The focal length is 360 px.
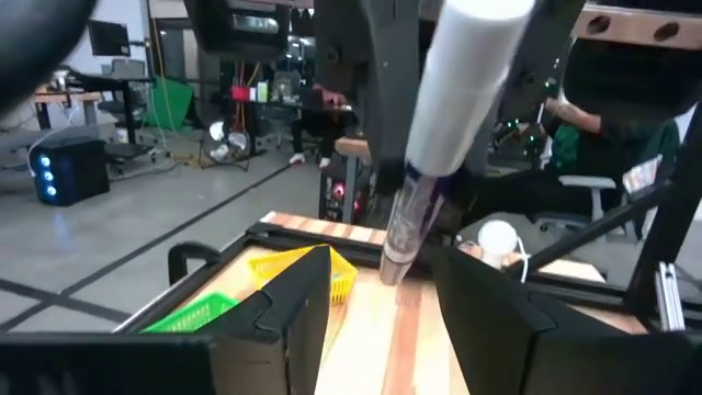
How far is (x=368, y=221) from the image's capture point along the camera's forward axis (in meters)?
2.490

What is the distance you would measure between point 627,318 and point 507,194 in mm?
1555

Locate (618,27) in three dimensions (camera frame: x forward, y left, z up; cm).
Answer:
(11.1, -8.4, 5.5)

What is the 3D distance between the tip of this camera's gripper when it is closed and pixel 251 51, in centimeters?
10.2

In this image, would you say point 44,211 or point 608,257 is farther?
point 44,211

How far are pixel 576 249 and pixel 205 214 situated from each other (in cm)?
296.4

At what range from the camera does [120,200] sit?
3.199m

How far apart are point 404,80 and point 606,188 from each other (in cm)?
225.5

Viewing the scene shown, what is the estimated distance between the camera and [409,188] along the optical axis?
6.9cm

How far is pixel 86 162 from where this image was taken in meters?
3.126

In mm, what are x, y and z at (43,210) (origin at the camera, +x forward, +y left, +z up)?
(2869, 2531, -76)

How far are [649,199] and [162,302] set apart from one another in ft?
2.466

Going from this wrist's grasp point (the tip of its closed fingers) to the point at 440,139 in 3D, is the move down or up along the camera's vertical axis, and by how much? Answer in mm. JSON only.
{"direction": "up", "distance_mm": 28}

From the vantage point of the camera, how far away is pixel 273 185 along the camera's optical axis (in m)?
3.883

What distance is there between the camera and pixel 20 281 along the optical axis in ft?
6.499

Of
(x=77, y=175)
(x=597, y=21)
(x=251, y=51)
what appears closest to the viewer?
(x=597, y=21)

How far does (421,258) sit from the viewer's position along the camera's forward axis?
675 mm

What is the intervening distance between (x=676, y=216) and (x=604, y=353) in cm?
67.0

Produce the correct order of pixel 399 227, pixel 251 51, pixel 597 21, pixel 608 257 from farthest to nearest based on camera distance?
pixel 608 257
pixel 251 51
pixel 597 21
pixel 399 227

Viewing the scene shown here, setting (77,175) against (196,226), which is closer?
(196,226)

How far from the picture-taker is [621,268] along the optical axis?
2.113 meters

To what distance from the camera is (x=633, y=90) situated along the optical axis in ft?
0.425

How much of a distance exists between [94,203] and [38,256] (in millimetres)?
935

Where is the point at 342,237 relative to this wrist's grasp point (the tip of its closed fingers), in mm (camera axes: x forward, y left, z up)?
(699, 34, -64)

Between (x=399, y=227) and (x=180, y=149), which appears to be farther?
(x=180, y=149)

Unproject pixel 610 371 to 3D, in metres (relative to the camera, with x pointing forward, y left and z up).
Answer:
(0.044, -0.032, -0.021)

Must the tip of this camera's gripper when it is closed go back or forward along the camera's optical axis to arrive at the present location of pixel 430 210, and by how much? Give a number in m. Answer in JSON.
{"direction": "back", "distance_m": 0.034}
